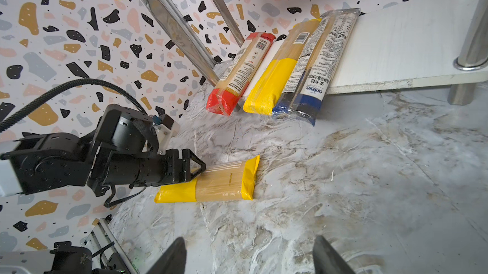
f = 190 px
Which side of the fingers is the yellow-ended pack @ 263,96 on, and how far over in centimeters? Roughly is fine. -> Right by 3 cm
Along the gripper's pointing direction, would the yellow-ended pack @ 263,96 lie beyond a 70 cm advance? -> No
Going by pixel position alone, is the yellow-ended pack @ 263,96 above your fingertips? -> Yes
